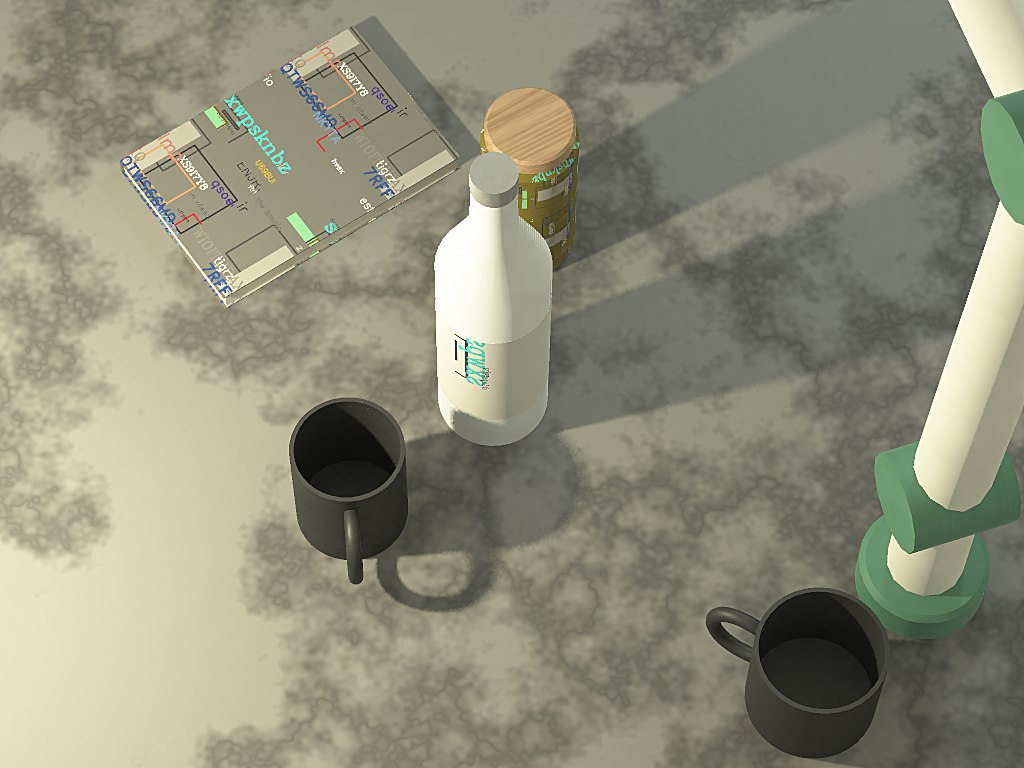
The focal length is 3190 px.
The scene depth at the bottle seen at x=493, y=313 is 2.03 m.
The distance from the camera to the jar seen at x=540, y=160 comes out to 2.13 m.
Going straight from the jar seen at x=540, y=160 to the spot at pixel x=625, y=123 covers 0.21 m.
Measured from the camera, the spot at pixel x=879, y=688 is 2.04 m away.
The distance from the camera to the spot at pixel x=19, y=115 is 2.32 m.
